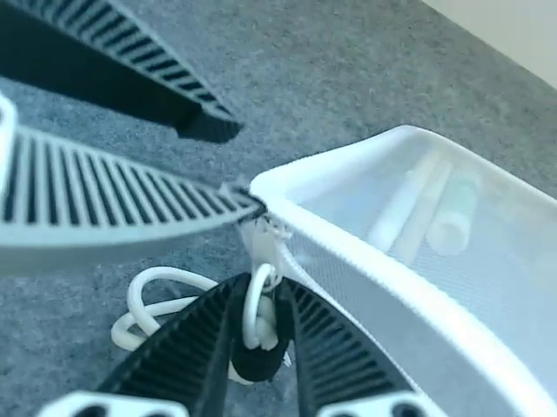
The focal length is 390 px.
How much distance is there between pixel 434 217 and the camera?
265 mm

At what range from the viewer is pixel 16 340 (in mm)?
172

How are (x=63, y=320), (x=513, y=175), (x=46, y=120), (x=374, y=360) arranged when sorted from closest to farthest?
(x=374, y=360) → (x=63, y=320) → (x=46, y=120) → (x=513, y=175)

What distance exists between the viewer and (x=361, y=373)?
84 millimetres

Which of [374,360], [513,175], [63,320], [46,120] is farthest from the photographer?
[513,175]

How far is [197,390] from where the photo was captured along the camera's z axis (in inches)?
3.16

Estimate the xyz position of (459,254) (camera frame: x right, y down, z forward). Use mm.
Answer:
(113, 30, 261)

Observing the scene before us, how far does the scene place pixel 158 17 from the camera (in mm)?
347

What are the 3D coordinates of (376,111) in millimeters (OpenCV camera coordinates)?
(74, -82, 332)

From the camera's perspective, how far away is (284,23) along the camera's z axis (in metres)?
0.384

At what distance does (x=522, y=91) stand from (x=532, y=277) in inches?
9.15

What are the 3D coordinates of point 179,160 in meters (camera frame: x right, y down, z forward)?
(-0.071, -0.032, 0.255)

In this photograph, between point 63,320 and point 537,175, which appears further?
point 537,175

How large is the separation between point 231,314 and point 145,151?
0.175 meters

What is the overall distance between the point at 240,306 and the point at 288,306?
0.015m

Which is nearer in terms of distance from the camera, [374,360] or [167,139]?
[374,360]

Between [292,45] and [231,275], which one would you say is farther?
[292,45]

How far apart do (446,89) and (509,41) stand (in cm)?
9.3

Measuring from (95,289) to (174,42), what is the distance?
226mm

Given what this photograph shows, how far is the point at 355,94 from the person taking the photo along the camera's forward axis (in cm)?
34.0

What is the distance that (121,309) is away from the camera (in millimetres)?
190

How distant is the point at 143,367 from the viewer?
84mm

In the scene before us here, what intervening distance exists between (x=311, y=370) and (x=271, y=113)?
0.794 feet
